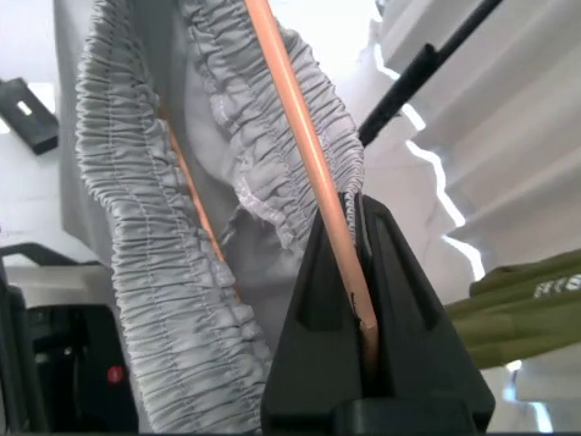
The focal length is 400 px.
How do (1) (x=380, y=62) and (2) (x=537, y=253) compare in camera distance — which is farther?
(1) (x=380, y=62)

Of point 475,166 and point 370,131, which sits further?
point 475,166

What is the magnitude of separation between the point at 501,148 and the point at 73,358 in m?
1.310

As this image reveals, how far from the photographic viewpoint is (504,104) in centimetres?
123.1

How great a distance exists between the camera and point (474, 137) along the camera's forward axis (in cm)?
136.3

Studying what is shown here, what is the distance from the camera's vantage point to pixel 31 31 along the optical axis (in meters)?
1.189

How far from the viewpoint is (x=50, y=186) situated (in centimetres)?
107.3

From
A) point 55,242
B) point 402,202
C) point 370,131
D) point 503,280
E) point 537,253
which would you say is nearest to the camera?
point 503,280

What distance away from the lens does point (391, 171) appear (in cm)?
149.2

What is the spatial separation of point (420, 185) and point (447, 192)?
0.365ft

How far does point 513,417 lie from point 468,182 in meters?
0.830

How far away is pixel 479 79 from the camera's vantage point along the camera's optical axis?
1268 millimetres

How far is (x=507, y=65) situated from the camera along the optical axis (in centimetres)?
117.7

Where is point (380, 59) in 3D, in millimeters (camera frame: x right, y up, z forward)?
(396, 695, 1692)

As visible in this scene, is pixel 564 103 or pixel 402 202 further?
pixel 402 202

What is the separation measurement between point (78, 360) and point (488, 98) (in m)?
1.358

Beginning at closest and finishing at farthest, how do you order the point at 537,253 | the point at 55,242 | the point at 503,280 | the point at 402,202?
the point at 503,280 → the point at 55,242 → the point at 537,253 → the point at 402,202

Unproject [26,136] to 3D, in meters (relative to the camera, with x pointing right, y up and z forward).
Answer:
(-0.680, 0.212, 1.056)

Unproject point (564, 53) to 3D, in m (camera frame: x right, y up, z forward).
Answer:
(0.764, 0.460, 1.031)

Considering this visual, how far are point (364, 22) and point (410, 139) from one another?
0.621m

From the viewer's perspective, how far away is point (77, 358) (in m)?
0.767

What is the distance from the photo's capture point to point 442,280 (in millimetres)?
1372

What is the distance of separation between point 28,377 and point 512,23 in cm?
142.1
